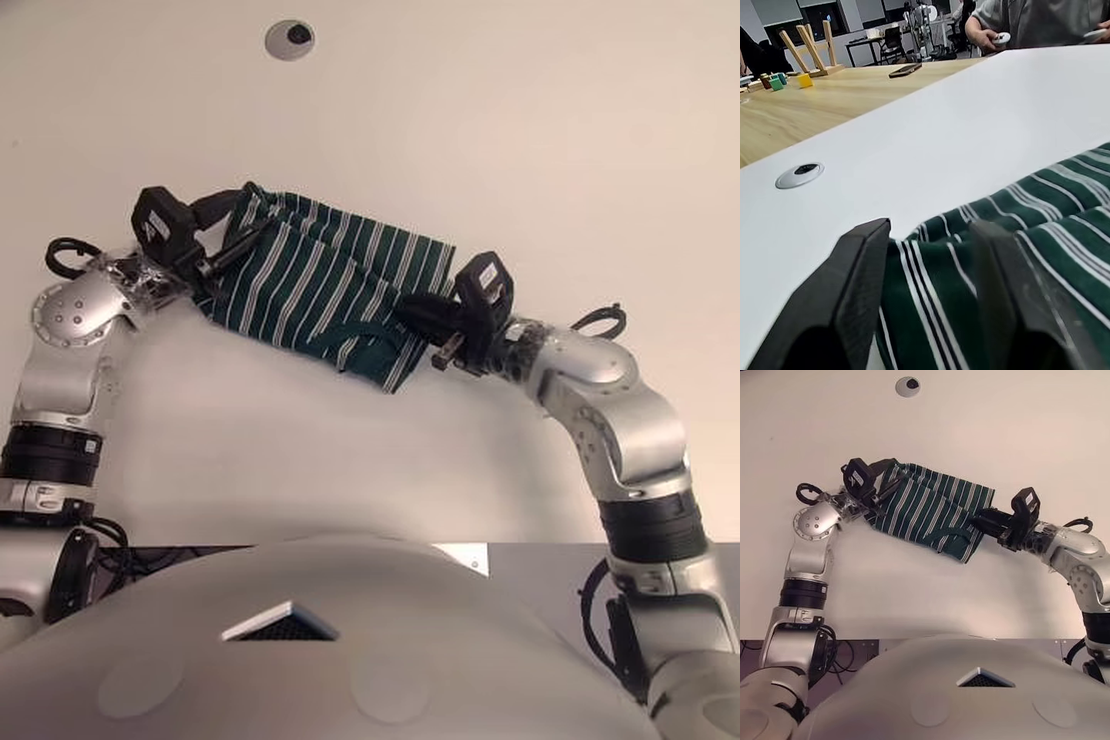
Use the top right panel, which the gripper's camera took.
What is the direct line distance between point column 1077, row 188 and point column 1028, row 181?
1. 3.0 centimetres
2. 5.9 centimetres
1
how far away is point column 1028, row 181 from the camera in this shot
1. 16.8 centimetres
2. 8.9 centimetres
1
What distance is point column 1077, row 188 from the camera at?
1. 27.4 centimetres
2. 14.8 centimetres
2
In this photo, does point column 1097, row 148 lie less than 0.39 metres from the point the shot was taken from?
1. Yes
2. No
1
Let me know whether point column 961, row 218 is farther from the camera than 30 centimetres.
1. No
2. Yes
1
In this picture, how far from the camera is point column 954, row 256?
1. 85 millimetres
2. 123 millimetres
2
